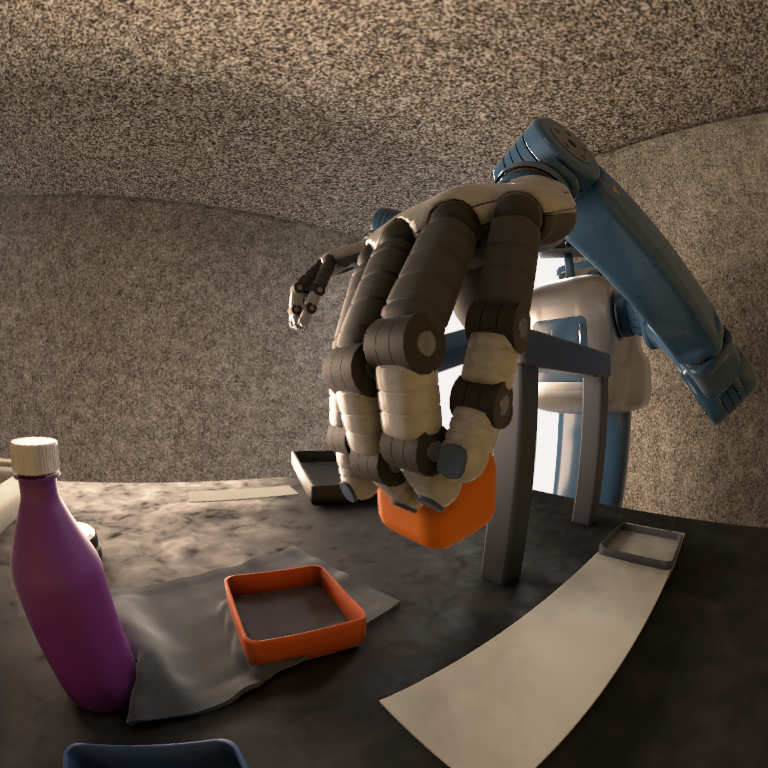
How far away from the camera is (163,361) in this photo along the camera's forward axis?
7.000 ft

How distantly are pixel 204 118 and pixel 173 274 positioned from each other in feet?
4.032

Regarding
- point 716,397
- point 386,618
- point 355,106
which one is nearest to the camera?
point 386,618

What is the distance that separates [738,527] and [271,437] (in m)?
2.753

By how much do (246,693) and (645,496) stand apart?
1.885 m

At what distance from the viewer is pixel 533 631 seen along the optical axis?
20.3 cm

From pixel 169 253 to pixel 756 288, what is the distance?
11.926ft

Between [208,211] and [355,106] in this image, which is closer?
[355,106]

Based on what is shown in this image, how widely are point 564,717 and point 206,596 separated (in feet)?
1.049

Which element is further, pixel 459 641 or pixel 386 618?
pixel 386 618

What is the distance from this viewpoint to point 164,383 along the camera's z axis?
2.139 m

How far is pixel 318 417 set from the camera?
2.845 metres

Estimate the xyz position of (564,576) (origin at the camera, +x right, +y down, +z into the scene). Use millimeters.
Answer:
(210, 224, 314)

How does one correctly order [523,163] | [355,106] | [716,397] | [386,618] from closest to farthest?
[523,163], [386,618], [716,397], [355,106]

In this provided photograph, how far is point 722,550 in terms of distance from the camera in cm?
25.8

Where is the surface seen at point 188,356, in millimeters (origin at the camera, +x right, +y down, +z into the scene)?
(-1456, -205, 2243)

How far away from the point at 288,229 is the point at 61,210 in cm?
202.9

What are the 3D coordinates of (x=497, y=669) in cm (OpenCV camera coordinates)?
(7.8, 19.6, 16.7)

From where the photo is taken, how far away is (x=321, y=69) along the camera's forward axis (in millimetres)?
1083

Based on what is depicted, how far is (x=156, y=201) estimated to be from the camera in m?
2.011

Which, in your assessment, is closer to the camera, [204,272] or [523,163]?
[523,163]

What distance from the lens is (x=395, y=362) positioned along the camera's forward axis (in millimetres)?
114

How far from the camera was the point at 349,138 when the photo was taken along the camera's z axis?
163.9 cm
